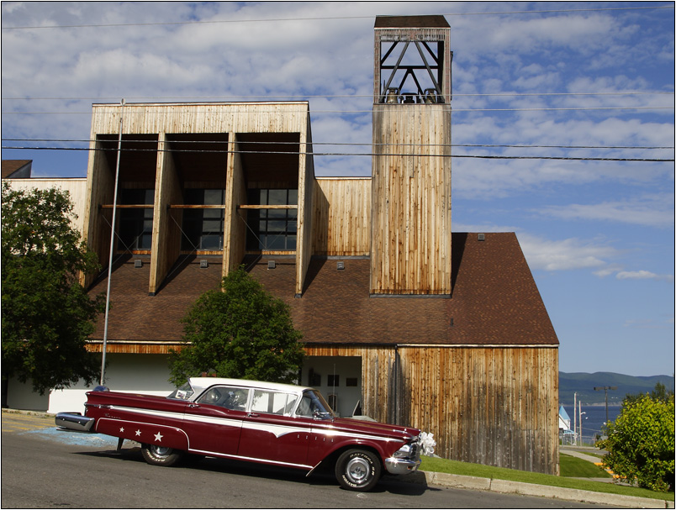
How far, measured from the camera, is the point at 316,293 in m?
27.3

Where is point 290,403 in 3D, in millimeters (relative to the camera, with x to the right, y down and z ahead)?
(-791, 2478, 11125)

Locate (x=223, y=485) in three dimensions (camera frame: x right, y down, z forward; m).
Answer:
(-1.69, 3.39, 9.84)

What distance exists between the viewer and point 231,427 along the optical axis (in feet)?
35.8

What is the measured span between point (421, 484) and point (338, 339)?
11.7 m

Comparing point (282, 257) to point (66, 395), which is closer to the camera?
point (66, 395)

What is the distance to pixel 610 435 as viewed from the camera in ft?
53.7

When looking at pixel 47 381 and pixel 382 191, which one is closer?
pixel 47 381

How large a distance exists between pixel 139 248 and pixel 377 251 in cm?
1177

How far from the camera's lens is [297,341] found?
21.1 meters

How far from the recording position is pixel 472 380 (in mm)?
22828

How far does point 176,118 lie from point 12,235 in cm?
1158

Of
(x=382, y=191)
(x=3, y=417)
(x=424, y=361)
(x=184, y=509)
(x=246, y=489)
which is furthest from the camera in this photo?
(x=382, y=191)

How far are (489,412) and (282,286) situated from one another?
995 centimetres

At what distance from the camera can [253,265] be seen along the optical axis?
29984mm

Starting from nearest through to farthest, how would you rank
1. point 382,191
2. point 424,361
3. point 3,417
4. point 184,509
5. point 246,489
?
1. point 184,509
2. point 246,489
3. point 3,417
4. point 424,361
5. point 382,191

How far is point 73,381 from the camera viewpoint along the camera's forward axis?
19.3 m

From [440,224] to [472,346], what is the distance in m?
5.97

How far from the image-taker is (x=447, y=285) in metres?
26.6

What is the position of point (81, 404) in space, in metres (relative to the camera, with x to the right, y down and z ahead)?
(-9.59, 5.59, 24.95)

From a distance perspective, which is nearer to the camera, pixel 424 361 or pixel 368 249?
pixel 424 361

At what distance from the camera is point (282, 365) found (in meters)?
19.5

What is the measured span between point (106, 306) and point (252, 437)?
1202 centimetres
